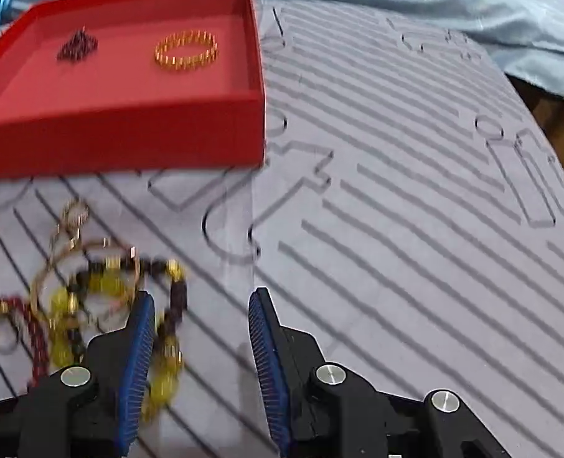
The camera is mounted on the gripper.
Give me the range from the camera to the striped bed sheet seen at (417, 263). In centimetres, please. 19.3 cm.
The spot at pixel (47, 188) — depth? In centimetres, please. 20.9 cm.
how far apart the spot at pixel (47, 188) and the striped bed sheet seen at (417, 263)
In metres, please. 0.222 m.
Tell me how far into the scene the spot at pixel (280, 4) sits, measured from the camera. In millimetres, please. 386 mm.
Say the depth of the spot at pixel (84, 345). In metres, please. 0.155 m.
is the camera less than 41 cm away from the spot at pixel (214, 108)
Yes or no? Yes.
